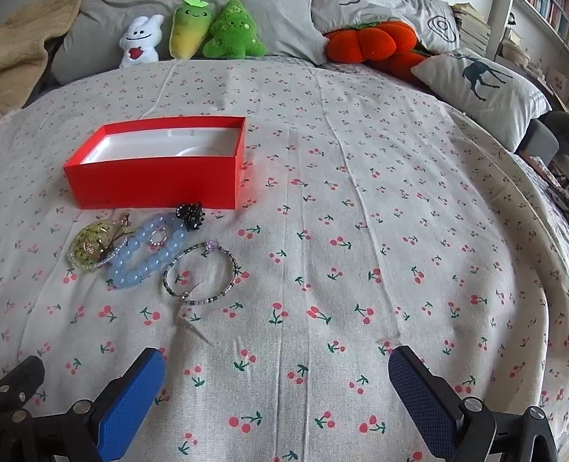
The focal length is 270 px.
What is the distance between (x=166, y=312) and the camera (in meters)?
0.166

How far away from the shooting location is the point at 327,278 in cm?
20.5

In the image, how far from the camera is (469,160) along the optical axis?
40.1 cm

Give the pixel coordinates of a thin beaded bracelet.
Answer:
(201, 278)

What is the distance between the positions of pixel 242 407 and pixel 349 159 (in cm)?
29.9

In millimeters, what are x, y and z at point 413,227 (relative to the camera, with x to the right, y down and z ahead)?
(136, -7, 259)

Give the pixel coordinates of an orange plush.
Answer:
[372,43]

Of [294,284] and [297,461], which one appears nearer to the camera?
[297,461]

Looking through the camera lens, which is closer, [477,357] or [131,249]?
[477,357]

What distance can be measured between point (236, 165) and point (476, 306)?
0.803 ft

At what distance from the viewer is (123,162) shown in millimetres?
197

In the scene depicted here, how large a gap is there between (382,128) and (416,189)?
17.6cm

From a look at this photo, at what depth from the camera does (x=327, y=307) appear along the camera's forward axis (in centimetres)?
18.3

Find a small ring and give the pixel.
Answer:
(158, 238)

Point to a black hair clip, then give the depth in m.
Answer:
(191, 216), 0.217 m

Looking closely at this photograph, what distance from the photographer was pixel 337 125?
40.6cm

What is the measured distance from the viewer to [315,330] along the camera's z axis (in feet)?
0.544

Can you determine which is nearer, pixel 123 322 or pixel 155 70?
pixel 123 322

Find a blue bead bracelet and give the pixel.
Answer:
(143, 259)

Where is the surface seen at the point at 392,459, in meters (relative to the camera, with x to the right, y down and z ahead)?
(0.067, 0.133, 0.106)

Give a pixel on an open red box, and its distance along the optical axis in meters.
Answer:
(156, 181), 0.216 meters

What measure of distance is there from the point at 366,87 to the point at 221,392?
0.587 metres

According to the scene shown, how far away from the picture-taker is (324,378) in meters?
0.141
